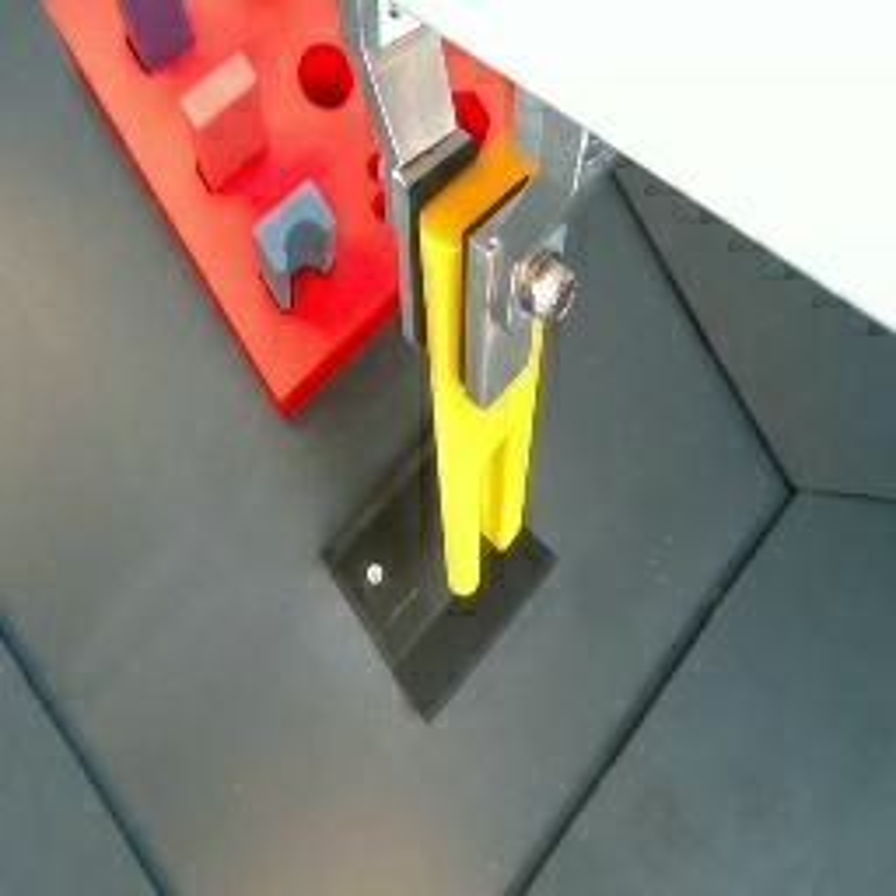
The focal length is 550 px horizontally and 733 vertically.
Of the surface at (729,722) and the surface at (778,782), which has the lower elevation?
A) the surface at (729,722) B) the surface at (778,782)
A)
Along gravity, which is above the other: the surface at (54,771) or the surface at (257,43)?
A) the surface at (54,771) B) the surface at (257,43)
B)
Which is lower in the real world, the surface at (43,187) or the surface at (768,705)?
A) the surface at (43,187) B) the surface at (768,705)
A)
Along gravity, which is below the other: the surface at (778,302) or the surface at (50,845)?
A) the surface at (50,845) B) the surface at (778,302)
A)
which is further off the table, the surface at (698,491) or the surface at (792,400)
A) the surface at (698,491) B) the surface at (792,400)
B)
